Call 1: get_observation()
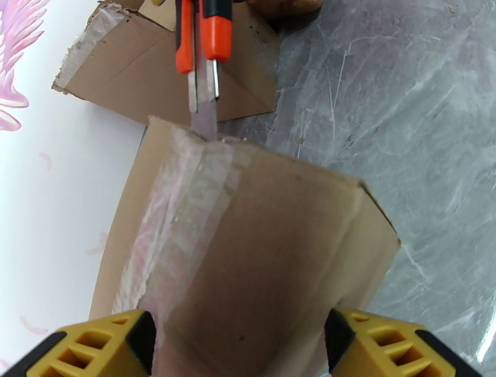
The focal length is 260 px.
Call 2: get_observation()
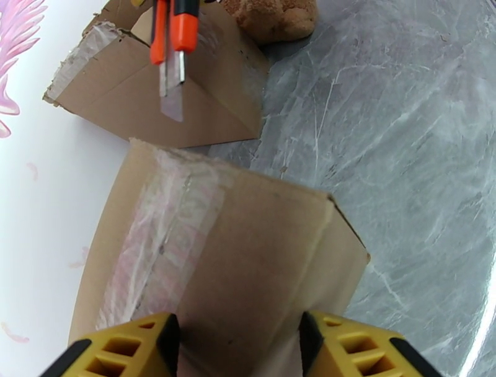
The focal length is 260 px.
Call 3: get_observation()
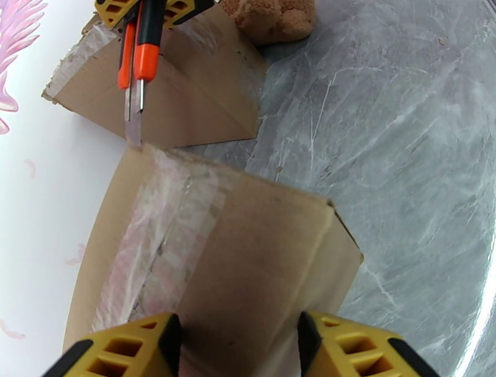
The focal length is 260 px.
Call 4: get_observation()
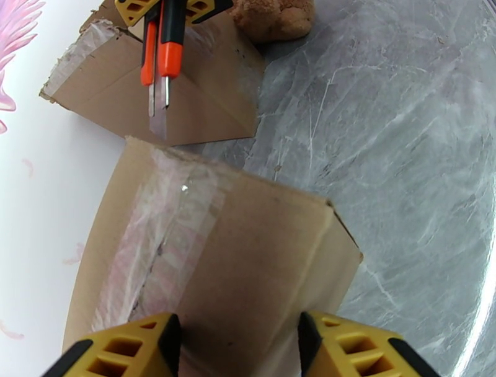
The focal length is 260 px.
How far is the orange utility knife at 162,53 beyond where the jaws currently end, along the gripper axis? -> roughly 90 millimeters
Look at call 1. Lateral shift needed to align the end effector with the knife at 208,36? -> left: 17 millimeters
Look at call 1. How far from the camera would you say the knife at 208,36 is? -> roughly 95 millimeters
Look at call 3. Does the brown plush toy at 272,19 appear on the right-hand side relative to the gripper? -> yep
